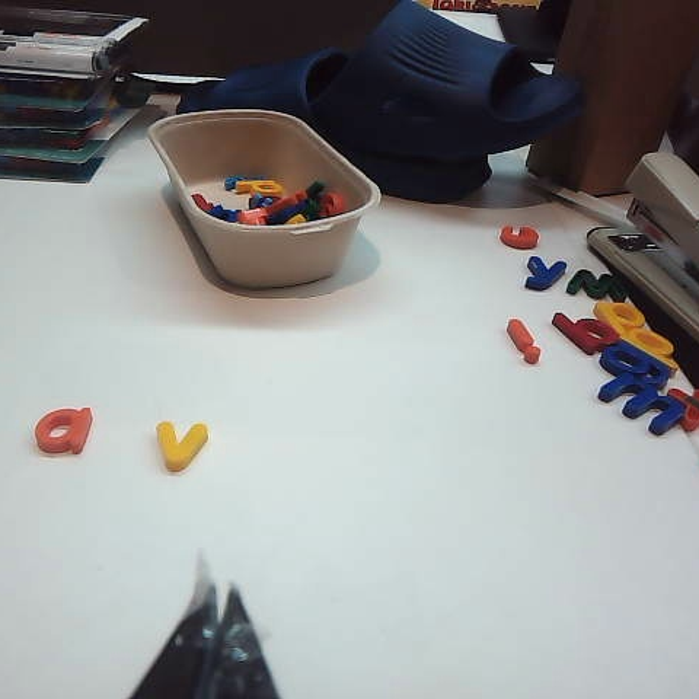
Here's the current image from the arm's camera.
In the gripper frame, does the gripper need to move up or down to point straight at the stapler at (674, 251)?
Down.
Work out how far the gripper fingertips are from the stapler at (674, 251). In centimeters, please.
39.6 cm.
